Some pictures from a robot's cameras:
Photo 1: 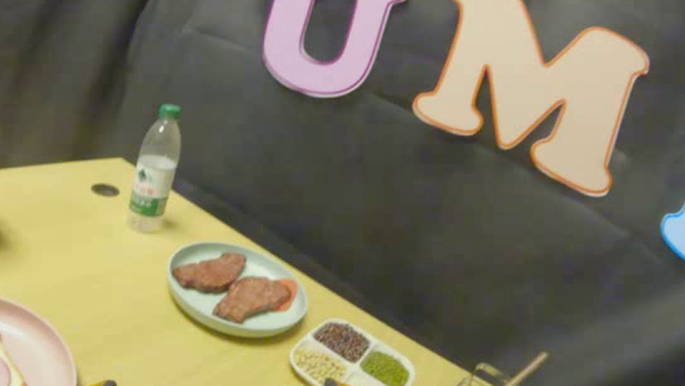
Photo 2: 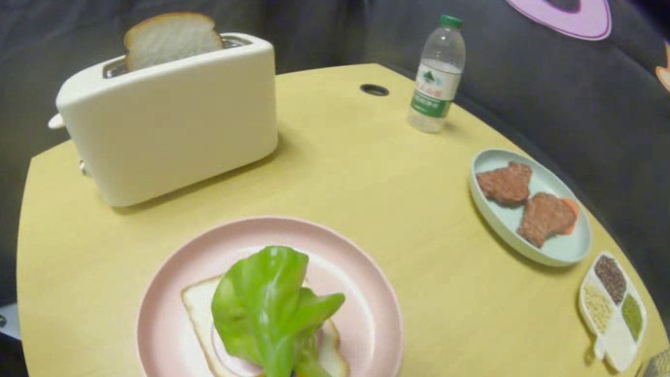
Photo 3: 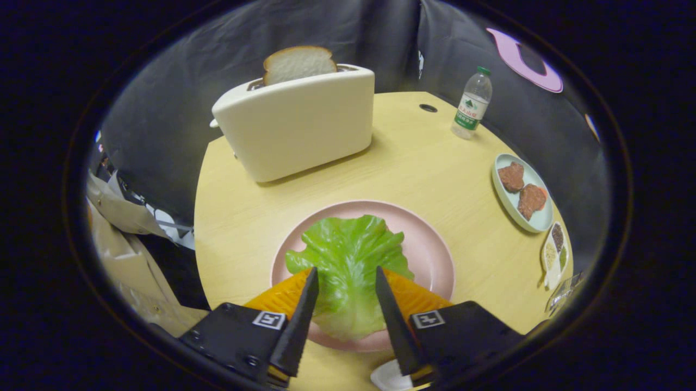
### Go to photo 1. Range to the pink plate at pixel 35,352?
The depth of the pink plate at pixel 35,352 is 28.3 centimetres.

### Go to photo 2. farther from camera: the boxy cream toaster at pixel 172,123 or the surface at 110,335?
Of the boxy cream toaster at pixel 172,123 and the surface at 110,335, the camera is farther from the boxy cream toaster at pixel 172,123.

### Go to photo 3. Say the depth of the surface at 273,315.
From the lens, the surface at 273,315 is about 6.3 centimetres away.

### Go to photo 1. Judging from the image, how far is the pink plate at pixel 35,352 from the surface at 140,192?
The direct distance between the pink plate at pixel 35,352 and the surface at 140,192 works out to 33.9 centimetres.

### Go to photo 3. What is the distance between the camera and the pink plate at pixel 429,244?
Looking through the camera, the pink plate at pixel 429,244 is about 19.7 centimetres away.

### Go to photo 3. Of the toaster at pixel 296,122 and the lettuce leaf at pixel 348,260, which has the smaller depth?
Weighing the toaster at pixel 296,122 against the lettuce leaf at pixel 348,260 for camera distance, the nearer is the lettuce leaf.

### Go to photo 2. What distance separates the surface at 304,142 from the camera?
From where the picture was taken, the surface at 304,142 is about 43.6 centimetres away.

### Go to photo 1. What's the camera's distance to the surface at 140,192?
Seen from the camera, the surface at 140,192 lies at a depth of 56.9 centimetres.

